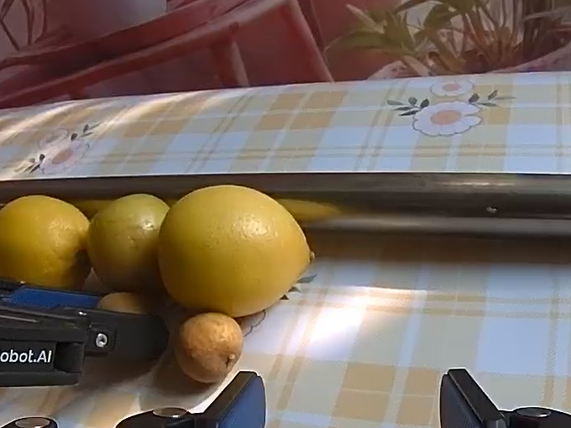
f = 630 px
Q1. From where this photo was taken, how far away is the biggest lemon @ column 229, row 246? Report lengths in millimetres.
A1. 239 mm

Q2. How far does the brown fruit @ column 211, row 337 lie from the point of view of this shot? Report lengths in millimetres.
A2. 234 mm

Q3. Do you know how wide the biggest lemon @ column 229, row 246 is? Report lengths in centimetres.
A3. 6.2 cm

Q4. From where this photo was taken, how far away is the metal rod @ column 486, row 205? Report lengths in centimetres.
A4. 25.4 cm

